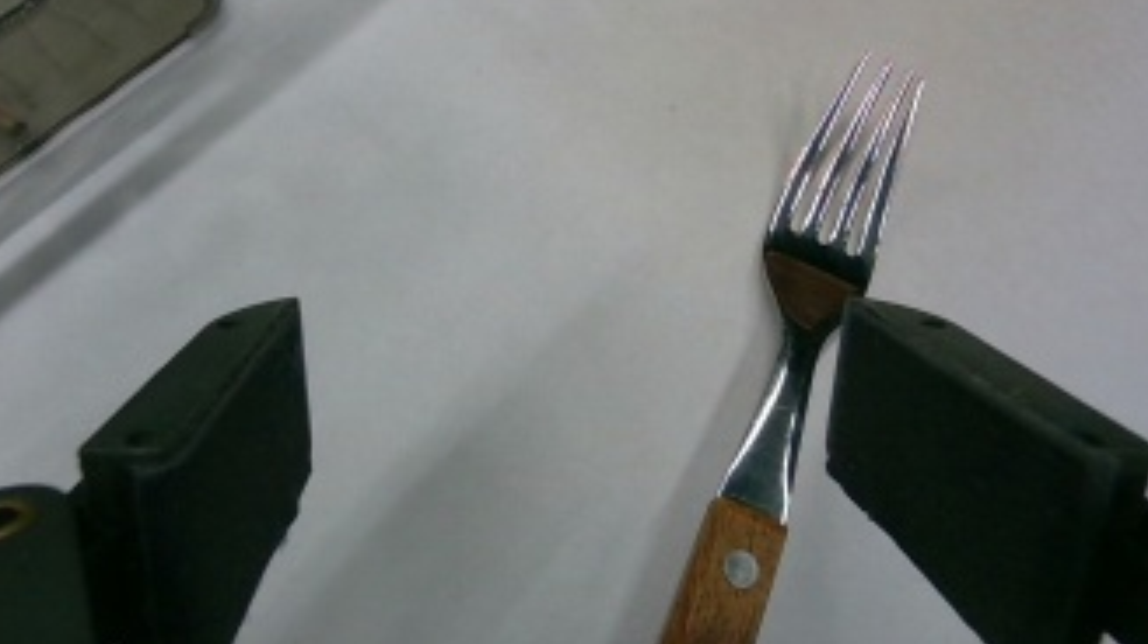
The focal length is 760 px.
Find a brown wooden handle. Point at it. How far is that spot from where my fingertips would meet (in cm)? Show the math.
Where the fingertips would meet: pixel (572, 341), depth ≈ 11.4 cm
Brown wooden handle: pixel (712, 631), depth ≈ 12.3 cm
Ahead = object depth − fingertip depth = 12.3 − 11.4 = 0.9 cm
Right of the fingertips ≈ 2.4 cm
Down from the fingertips ≈ 4.8 cm
Straight-line distance = √(ahead² + right² + down²) = √(0.9² + 2.4² + 4.8²) = 5.4 cm
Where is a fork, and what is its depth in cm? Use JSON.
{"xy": [820, 250], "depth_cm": 16.6}
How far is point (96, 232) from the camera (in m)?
0.154
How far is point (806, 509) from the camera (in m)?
0.144
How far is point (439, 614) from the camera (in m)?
0.131
